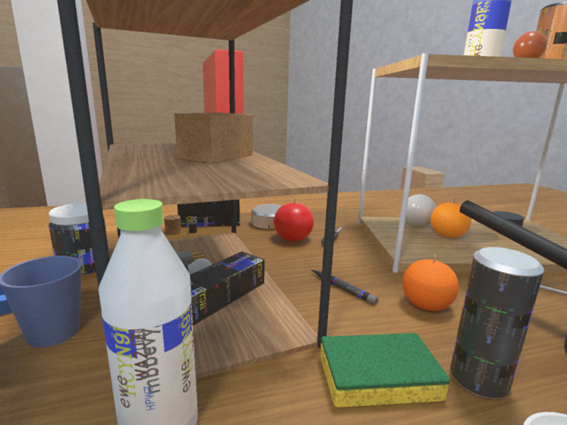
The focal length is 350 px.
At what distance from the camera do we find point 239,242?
654 millimetres

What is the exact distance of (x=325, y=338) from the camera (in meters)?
0.37

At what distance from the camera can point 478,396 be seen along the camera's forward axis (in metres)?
0.33

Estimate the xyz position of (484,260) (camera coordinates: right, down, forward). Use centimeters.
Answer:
(17.4, 4.1, 30.6)

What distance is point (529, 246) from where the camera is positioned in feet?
1.47

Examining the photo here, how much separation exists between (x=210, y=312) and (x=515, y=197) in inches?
40.59

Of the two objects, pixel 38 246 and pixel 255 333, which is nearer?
pixel 255 333

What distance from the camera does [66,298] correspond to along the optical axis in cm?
37.2

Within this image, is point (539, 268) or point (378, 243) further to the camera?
point (378, 243)

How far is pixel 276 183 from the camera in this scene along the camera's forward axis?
33.7cm

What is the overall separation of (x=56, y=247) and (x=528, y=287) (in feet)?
1.89

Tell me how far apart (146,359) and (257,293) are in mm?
250

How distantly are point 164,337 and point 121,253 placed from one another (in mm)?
64

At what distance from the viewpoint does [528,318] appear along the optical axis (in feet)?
0.99

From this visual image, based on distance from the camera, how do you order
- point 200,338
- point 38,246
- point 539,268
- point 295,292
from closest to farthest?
point 539,268 < point 200,338 < point 295,292 < point 38,246

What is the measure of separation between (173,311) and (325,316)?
0.18 metres

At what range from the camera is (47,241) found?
0.65 m

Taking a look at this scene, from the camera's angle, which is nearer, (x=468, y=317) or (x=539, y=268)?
(x=539, y=268)

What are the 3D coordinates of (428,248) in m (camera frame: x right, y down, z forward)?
(0.260, 0.064, 0.632)

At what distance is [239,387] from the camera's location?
33.3cm

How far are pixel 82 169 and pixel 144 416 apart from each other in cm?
18.2

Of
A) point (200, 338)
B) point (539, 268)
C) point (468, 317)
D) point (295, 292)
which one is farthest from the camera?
point (295, 292)

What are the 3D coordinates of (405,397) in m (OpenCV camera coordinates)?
(0.110, 0.166, 0.317)
